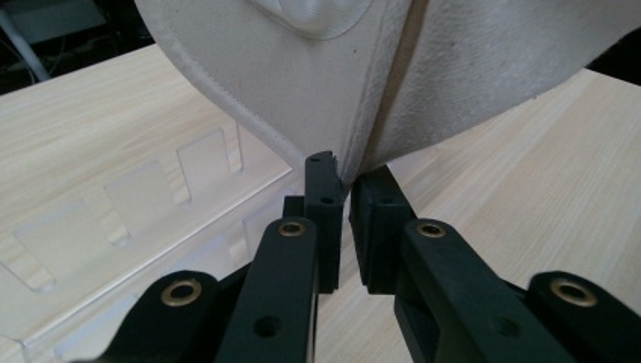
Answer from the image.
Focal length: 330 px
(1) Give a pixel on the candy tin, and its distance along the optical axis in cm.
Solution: I'd need a view that shows the candy tin, and this one doesn't.
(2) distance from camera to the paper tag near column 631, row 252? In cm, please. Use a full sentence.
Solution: I can't spot any paper tag.
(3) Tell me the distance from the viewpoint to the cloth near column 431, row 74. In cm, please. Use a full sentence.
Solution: Looking through the camera, the cloth near column 431, row 74 is about 8.0 cm away.
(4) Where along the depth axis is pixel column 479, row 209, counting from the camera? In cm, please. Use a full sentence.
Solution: The scene depth at pixel column 479, row 209 is 23.4 cm.
